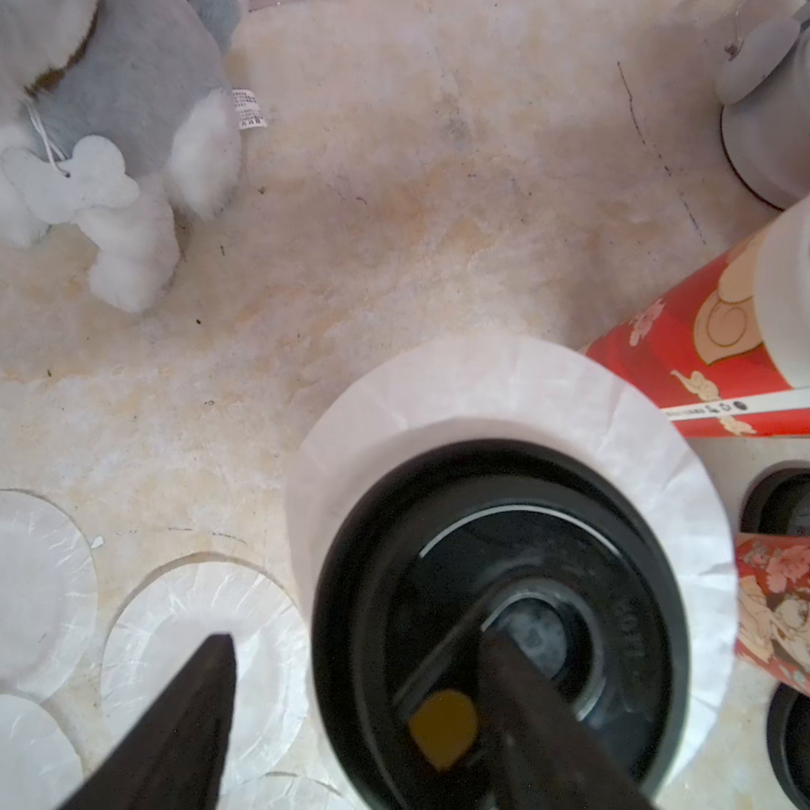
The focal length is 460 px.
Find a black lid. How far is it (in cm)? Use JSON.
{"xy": [493, 538], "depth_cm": 9.9}
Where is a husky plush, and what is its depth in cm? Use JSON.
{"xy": [25, 77], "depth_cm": 16.2}
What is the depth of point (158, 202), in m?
0.251
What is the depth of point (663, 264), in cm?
32.3
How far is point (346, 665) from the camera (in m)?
0.097
